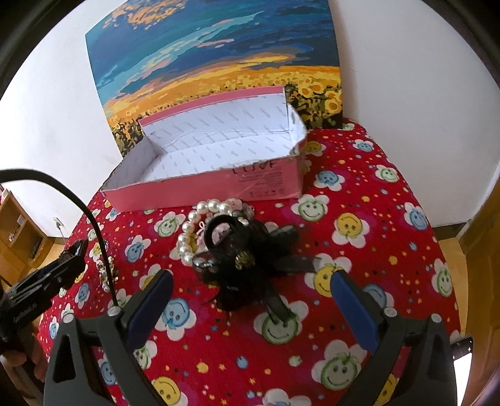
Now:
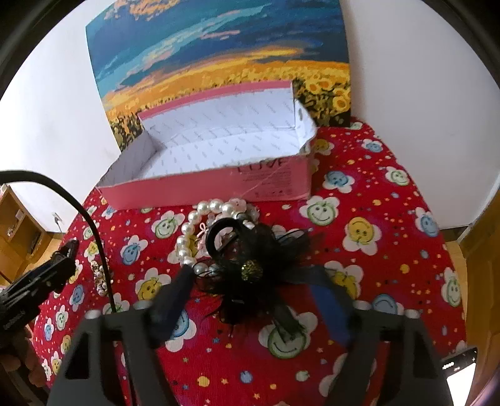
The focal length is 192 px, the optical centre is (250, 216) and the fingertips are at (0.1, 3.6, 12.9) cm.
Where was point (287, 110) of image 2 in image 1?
[281, 114]
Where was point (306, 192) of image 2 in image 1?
[298, 191]
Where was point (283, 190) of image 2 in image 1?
[275, 190]
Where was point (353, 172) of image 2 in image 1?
[344, 171]
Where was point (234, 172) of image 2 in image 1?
[230, 174]
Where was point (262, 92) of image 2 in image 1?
[256, 98]
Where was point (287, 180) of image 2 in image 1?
[278, 180]
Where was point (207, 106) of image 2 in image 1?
[204, 112]
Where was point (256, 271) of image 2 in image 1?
[249, 261]
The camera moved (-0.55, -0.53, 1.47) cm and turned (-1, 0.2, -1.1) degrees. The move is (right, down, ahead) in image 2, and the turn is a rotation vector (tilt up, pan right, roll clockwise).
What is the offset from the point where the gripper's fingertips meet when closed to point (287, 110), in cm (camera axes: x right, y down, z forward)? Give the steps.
Same point in image 1: (281, 114)
Lens distortion: too large to triangulate
Depth by eye ~ 26.1 cm
Right of the camera ~ 5.7 cm
Down from the camera ~ -16.4 cm
Offset = (right, down, depth) - fingertips = (5.7, -16.4, 26.1) - (0.1, 3.6, 12.9) = (5.6, -20.0, 13.2) cm
Between the fingers? no
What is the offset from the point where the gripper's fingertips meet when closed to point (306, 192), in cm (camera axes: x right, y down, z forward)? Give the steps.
Same point in image 1: (298, 191)
Lens distortion: small
Without the rotation = (298, 191) rotated by (1, -0.2, 1.1) degrees = (298, 189)
Parallax in x = 298 - 306 = -8 px, too small to triangulate
Depth by eye ~ 18.3 cm
Right of the camera ~ 5.5 cm
Down from the camera ~ -2.3 cm
Offset = (right, down, depth) - fingertips = (5.5, -2.3, 18.3) - (0.1, 3.6, 12.9) = (5.4, -5.9, 5.4) cm
Between the fingers? no
